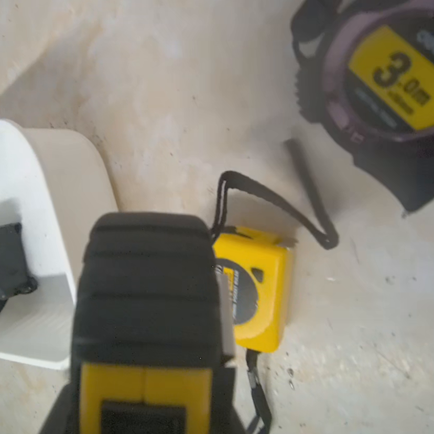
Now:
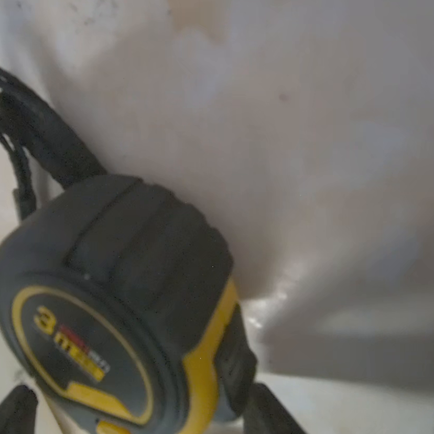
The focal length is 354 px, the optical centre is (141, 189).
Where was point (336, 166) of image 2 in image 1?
[266, 2]
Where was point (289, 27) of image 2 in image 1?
out of view
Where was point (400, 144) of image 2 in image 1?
out of view
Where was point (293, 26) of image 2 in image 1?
out of view
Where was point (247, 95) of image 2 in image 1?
out of view
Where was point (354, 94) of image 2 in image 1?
out of view
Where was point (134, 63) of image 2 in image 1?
out of view
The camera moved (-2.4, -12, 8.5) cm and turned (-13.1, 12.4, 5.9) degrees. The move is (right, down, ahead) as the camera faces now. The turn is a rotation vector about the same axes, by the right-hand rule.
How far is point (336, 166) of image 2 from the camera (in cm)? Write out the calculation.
Same point in image 1: (266, 2)
Lens distortion: small, but non-square pixels can throw off triangulation
Depth ~ 6.8 cm
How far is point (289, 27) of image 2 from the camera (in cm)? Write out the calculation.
Same point in image 1: out of view, so can't triangulate
Depth ~ 6.2 cm
